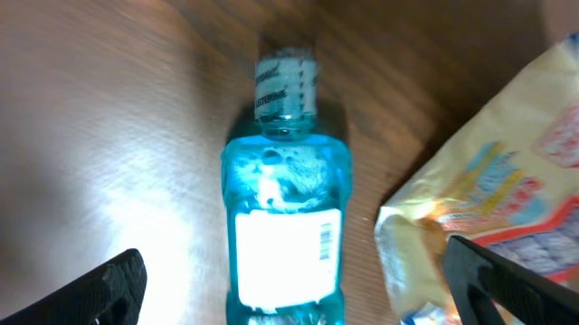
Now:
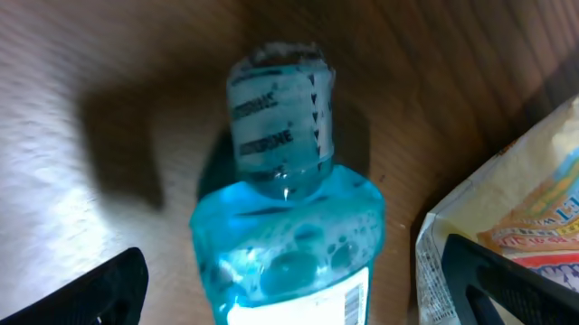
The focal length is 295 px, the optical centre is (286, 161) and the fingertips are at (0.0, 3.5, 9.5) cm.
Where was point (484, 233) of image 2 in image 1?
[420, 218]
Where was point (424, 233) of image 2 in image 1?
[380, 223]
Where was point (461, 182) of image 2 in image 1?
[406, 181]
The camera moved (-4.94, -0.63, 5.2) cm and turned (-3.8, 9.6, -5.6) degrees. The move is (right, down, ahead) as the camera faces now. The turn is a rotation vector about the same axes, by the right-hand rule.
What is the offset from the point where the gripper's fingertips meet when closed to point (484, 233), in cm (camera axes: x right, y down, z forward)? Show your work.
Same point in image 1: (420, 218)
Lens distortion: small
With the camera's turn undone = (420, 218) rotated by (3.8, -9.6, 5.6) degrees = (358, 205)
Shift in x = 358 - 484 = -126 px
Pixels from centre = 358 - 286 = 72 px
Depth = (focal length * move right - pixels from centre * move ahead) / shift = (295 * (-4.94) - 72 * 5.2) / (-126) = (-1457.3 - 374.4) / (-126) = -1831.7 / (-126) = 14.5 cm
Right of the camera: about 9.9 cm
Down from the camera: about 3.6 cm
Offset = (right, down, depth) - fingertips = (9.9, 3.6, 14.5) - (0.0, 3.5, 9.5) = (9.9, 0.1, 5.0) cm
Between the fingers? no
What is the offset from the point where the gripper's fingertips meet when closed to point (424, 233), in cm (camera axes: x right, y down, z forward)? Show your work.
Same point in image 1: (380, 223)
Lens distortion: small
With the camera's turn undone = (380, 223) rotated by (3.8, -9.6, 5.6) degrees = (322, 207)
Shift in x = 322 - 424 = -102 px
Pixels from centre = 322 - 286 = 36 px
Depth = (focal length * move right - pixels from centre * move ahead) / shift = (295 * (-4.94) - 36 * 5.2) / (-102) = (-1457.3 - 187.2) / (-102) = -1644.5 / (-102) = 16.1 cm
Right of the camera = (x - centre x) * depth / focal length = (424 - 286) * 16.1 / 295 = 7.5 cm
Down from the camera = (y - centre y) * depth / focal length = (233 - 161) * 16.1 / 295 = 3.9 cm
Offset = (right, down, depth) - fingertips = (7.5, 3.9, 16.1) - (0.0, 3.5, 9.5) = (7.5, 0.4, 6.6) cm
Between the fingers? no
